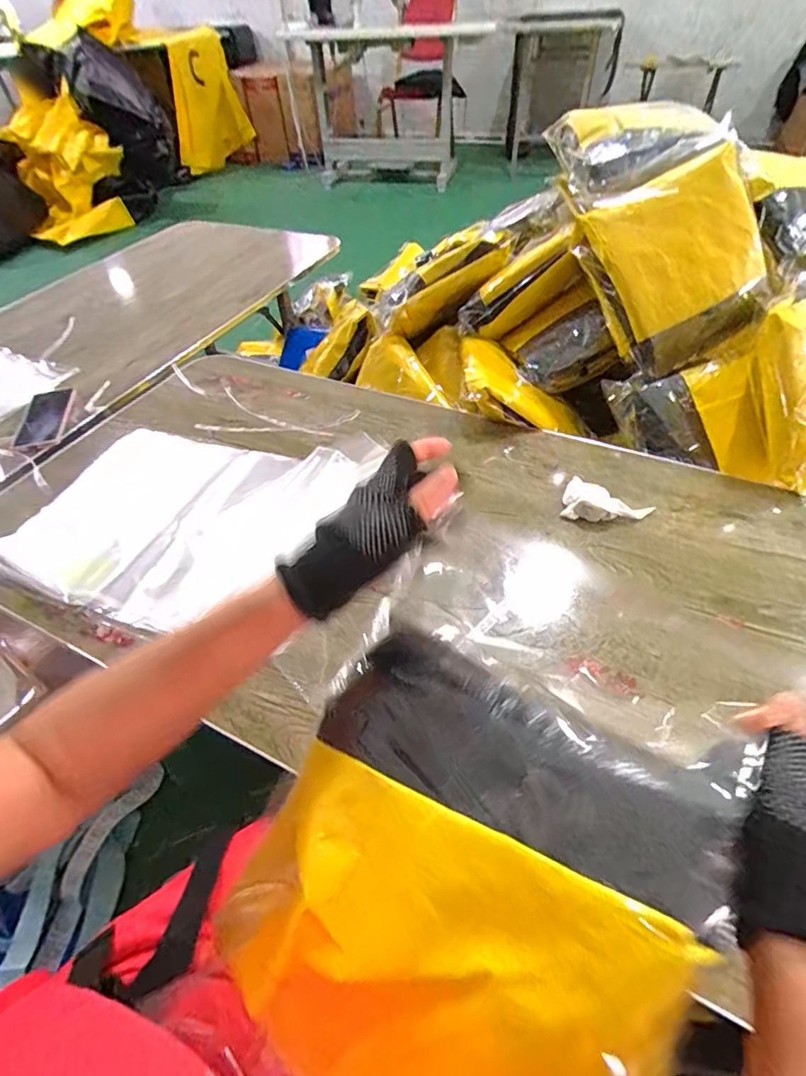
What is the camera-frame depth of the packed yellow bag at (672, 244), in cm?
75.4
